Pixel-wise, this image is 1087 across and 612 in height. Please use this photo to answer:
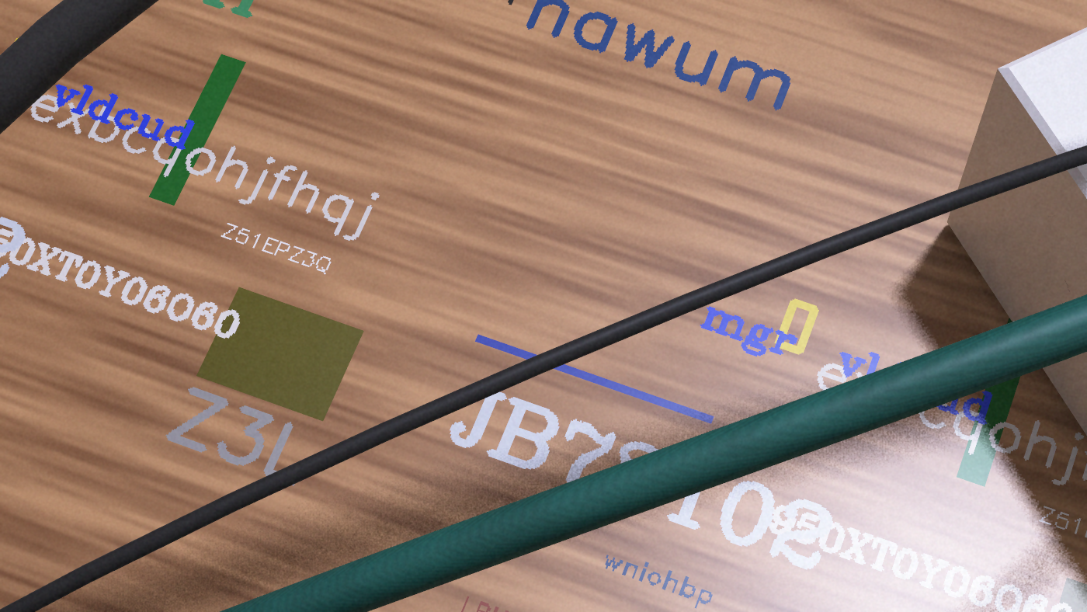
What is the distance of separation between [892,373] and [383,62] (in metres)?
0.357

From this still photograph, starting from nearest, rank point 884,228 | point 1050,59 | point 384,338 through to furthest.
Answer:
point 884,228 < point 1050,59 < point 384,338

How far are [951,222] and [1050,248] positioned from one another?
0.065 metres

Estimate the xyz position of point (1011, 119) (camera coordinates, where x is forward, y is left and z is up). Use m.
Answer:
(0.684, -0.132, 0.052)

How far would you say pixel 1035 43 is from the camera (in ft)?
2.602

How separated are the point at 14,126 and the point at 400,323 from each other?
144 millimetres

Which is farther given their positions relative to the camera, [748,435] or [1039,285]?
[1039,285]

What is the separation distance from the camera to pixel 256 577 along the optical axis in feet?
2.349

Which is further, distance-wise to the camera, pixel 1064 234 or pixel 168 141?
pixel 168 141

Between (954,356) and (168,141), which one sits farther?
(168,141)

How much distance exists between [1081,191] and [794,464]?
0.127 meters

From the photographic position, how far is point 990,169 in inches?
28.08

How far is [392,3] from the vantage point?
0.800 m

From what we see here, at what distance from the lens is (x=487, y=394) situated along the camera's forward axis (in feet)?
1.582

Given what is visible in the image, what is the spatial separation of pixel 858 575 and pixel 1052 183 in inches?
5.11

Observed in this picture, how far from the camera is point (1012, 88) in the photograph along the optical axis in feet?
2.214

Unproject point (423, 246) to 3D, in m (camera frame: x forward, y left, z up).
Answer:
(0.762, 0.038, 0.019)

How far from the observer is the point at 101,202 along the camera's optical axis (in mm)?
769

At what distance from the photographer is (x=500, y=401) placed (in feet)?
2.427

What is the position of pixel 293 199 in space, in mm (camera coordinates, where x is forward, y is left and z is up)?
(769, 79, 34)

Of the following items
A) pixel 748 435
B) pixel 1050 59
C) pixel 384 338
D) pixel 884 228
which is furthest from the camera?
pixel 384 338

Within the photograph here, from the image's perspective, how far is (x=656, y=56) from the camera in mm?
791

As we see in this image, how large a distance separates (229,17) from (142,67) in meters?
0.033
